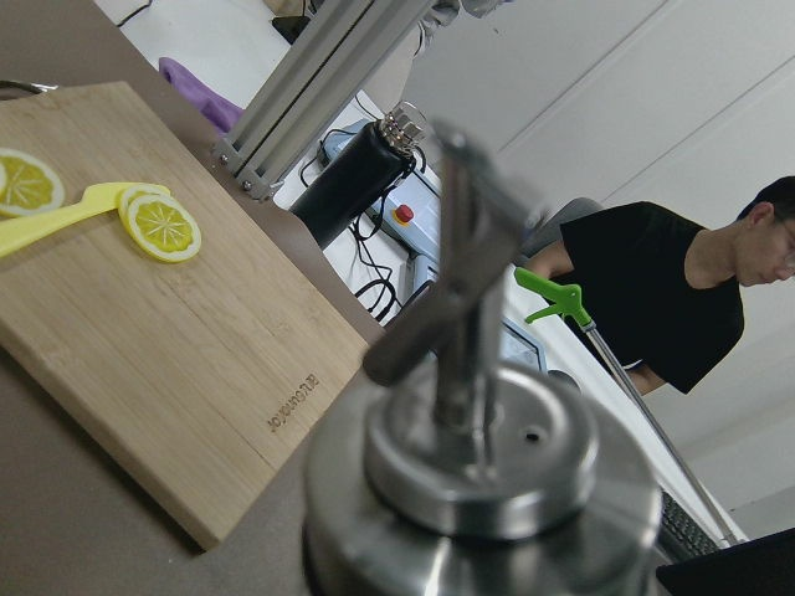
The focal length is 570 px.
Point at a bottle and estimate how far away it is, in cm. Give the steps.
Pixel: (379, 154)
Opposite edges: (343, 149), (382, 194)
Size in pixels = sqrt((382 - 343)**2 + (194 - 149)**2) = 60 px
Physical size ~ 7.0 cm
Depth = focal length * physical size / size in pixels = 570 * 7.0 / 60 = 66.5 cm
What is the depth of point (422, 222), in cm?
98.1
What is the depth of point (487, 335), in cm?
15.6
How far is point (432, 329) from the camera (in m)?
0.153
